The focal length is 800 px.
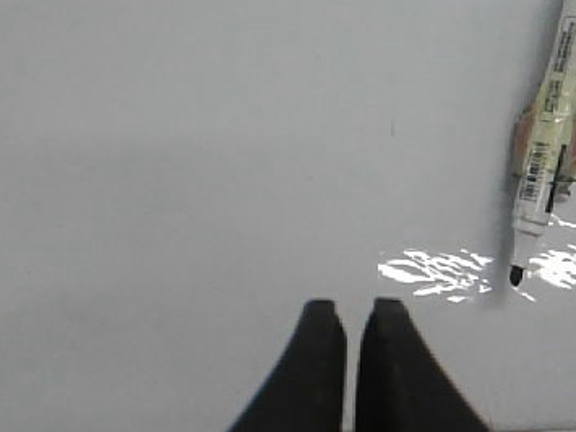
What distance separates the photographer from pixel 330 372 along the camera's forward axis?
0.093m

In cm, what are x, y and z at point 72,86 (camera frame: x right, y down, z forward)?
(-9.0, -5.4, 33.9)

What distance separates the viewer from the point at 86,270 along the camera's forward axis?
1.113 feet

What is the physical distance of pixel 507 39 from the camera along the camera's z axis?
330 millimetres

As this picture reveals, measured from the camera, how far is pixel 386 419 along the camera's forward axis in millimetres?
85

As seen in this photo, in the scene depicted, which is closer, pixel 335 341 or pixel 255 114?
pixel 335 341

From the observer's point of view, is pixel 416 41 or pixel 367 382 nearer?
pixel 367 382

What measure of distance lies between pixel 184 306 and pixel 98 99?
0.304 feet

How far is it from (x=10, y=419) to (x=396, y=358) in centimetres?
28.0

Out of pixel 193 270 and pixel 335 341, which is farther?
pixel 193 270

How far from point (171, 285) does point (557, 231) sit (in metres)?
0.162

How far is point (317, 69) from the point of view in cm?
33.4

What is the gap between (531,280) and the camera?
1.088ft

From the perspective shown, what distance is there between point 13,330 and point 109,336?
0.125ft

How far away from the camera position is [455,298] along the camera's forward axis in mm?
333

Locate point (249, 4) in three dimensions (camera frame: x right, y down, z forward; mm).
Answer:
(-17, -90, 335)

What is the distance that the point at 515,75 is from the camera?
330 millimetres

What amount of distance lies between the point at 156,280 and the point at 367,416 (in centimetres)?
24.9

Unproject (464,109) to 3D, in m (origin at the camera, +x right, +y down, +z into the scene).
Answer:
(0.075, -0.045, 0.331)

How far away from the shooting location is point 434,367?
0.302ft

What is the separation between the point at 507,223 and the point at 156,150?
149 millimetres
